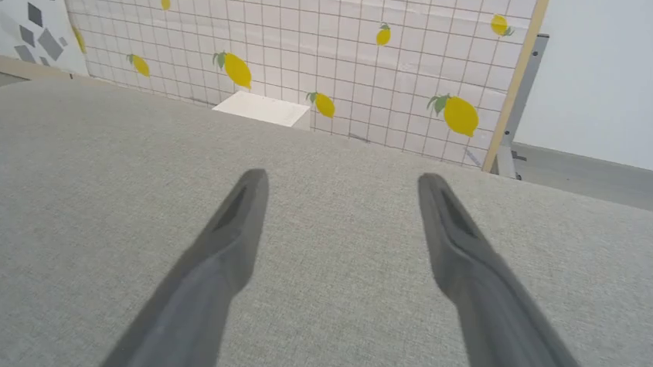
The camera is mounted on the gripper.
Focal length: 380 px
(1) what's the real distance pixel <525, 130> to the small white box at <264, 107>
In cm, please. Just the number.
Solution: 70.3
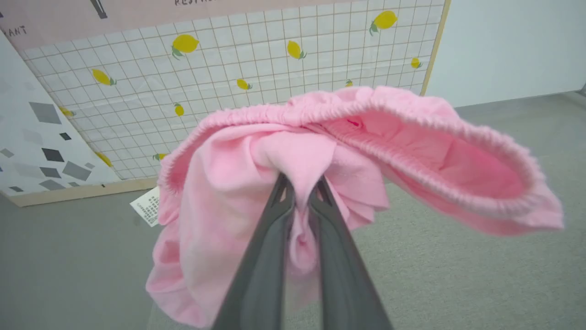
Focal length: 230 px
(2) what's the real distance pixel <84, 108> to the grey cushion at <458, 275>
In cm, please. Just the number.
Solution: 106.2
